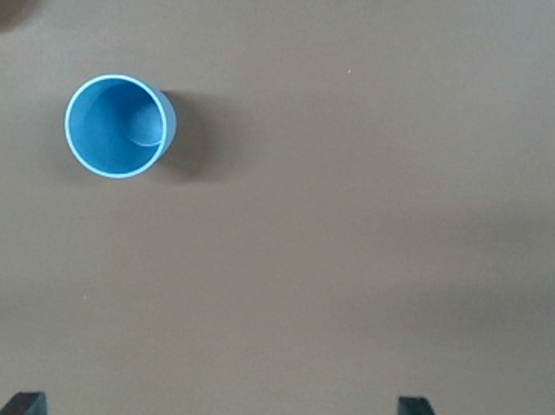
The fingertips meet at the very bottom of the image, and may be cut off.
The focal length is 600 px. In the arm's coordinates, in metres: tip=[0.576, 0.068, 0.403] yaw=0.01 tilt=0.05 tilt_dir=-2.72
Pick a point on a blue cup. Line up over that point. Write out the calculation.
Blue cup: pixel (120, 122)
Where the gripper would land: (269, 199)
Offset right in the picture ≈ -0.136 m
Offset up in the picture ≈ 0.074 m
Picture right, in the arm's axes = (cos(yaw), sin(yaw)) = (cos(0.01), sin(0.01)) = (1.000, 0.010)
Picture up, in the arm's axes = (-sin(yaw), cos(yaw)) = (-0.010, 1.000)
Move = offset right · picture right + offset up · picture up = -0.136 · (1.000, 0.010) + 0.074 · (-0.010, 1.000) = (-0.137, 0.073) m
Target = tip + move = (0.576, 0.068) + (-0.137, 0.073) = (0.439, 0.141) m
Distance to move = √((-0.137)² + 0.073²) = 0.155 m
Already lined up (within 0.02 m)? 0.155 ≥ 0.02, so no
